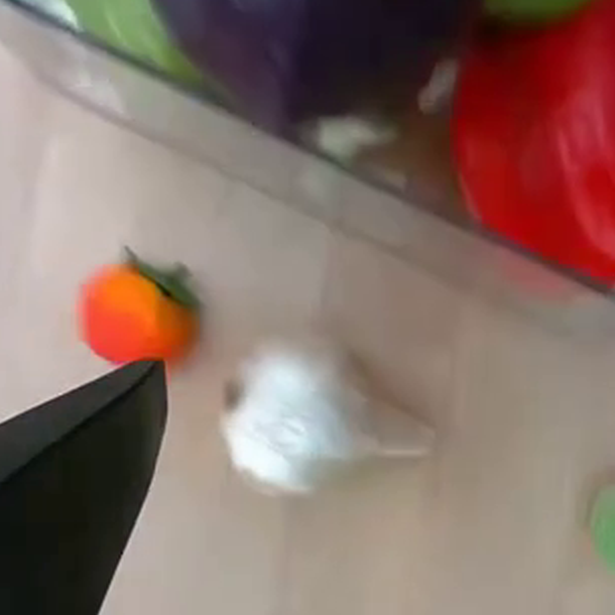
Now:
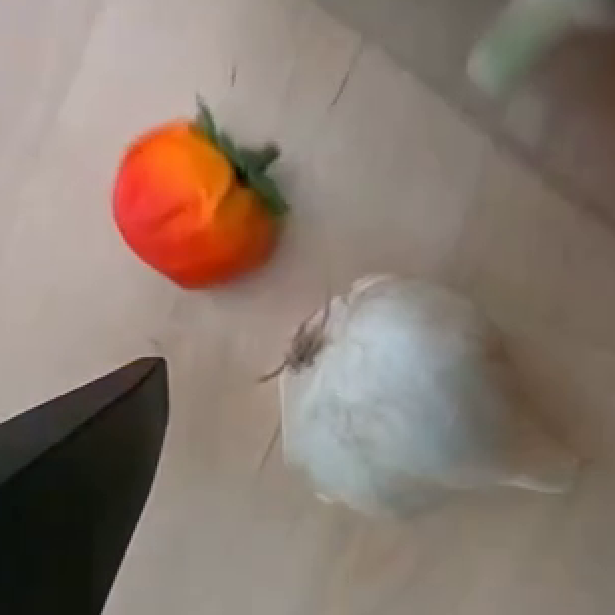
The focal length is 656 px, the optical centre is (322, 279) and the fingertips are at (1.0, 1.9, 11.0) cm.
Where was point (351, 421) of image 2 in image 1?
[272, 433]
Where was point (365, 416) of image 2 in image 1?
[280, 427]
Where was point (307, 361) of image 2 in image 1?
[234, 403]
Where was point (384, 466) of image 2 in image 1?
[299, 458]
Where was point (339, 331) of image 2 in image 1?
[251, 379]
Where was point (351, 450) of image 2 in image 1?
[276, 452]
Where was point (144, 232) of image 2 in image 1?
[106, 340]
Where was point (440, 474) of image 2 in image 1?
[336, 455]
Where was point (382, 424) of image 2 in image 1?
[291, 430]
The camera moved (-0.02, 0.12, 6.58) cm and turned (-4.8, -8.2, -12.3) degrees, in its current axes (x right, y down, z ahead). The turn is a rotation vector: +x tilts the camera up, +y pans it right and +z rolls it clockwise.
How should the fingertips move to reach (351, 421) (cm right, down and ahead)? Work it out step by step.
In image 1: (272, 433)
Lens distortion: small
With the camera's turn undone = (272, 433) rotated by (4.8, 8.2, 12.3) degrees = (340, 372)
Shift in y = 372 − 421 = -49 px
Pixels from centre = 372 − 279 = 93 px
Depth = (focal length × move down − pixels from centre × move ahead) ÷ shift = (656 × 0.12 − 93 × 6.58) ÷ (-49) = (78.72 − 611.94) ÷ (-49) = -533.22 ÷ (-49) = 10.9 cm
Right of the camera = (x − centre x) × depth ÷ focal length = (351 − 322) × 10.9 ÷ 656 = 0.5 cm
Down from the camera = (y − centre y) × depth ÷ focal length = (421 − 279) × 10.9 ÷ 656 = 2.4 cm
From the fingertips = (right, down, depth) − fingertips = (0.5, 2.4, 10.9) − (1.0, 1.9, 11.0) = (-0.5, 0.5, -0.1) cm
Between the fingers? yes
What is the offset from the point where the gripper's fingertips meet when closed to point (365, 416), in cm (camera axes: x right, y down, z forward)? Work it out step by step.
In image 1: (280, 427)
Lens distortion: small
With the camera's turn undone = (280, 427) rotated by (4.8, 8.2, 12.3) degrees = (349, 368)
Shift in y = 368 − 416 = -48 px
Pixels from centre = 368 − 279 = 89 px
Depth = (focal length × move down − pixels from centre × move ahead) ÷ shift = (656 × 0.12 − 89 × 6.58) ÷ (-48) = (78.72 − 585.62) ÷ (-48) = -506.9 ÷ (-48) = 10.6 cm
Right of the camera = (x − centre x) × depth ÷ focal length = (365 − 322) × 10.6 ÷ 656 = 0.7 cm
Down from the camera = (y − centre y) × depth ÷ focal length = (416 − 279) × 10.6 ÷ 656 = 2.2 cm
From the fingertips = (right, down, depth) − fingertips = (0.7, 2.2, 10.6) − (1.0, 1.9, 11.0) = (-0.3, 0.3, -0.4) cm
Between the fingers? yes
